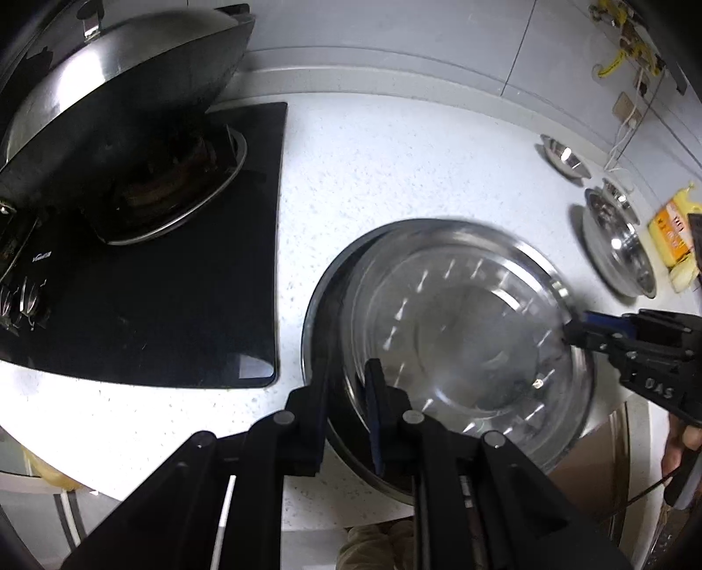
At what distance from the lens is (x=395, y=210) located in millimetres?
225

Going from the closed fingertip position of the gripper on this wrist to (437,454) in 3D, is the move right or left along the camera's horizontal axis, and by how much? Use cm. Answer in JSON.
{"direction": "right", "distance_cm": 2.4}

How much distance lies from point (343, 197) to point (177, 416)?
0.21 m

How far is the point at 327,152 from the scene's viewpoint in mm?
264

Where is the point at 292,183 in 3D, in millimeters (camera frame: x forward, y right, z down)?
(233, -51, -103)

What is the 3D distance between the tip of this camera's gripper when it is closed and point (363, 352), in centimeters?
1.1

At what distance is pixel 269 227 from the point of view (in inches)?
7.98

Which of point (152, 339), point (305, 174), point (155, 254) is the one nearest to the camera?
point (152, 339)

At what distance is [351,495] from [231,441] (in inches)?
3.62

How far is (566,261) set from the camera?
0.23 meters

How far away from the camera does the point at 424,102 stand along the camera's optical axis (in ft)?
1.25

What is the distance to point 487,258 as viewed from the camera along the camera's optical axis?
17.4 cm

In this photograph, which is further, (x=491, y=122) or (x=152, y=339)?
(x=491, y=122)

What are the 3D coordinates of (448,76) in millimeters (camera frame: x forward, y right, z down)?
(349, 185, -400)

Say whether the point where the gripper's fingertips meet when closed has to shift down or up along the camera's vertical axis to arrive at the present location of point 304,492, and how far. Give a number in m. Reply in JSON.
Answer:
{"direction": "down", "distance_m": 0.077}

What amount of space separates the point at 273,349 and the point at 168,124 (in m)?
0.19

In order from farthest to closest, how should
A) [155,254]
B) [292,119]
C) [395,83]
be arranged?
[395,83] > [292,119] > [155,254]

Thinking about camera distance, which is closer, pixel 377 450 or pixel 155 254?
pixel 377 450

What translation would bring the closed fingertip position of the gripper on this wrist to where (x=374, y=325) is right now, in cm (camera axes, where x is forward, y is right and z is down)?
(1.5, 1.5, -1.8)

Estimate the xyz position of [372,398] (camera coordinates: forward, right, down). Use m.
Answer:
(0.095, 0.009, 0.039)

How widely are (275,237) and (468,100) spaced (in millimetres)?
472

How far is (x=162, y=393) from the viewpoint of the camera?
13.9 cm

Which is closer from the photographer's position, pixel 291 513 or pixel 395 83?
pixel 291 513

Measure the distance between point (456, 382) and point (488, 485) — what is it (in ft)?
0.31

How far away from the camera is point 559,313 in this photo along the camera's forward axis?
15.4cm

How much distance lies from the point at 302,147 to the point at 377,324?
0.743 feet

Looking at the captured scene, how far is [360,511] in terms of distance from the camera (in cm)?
11.7
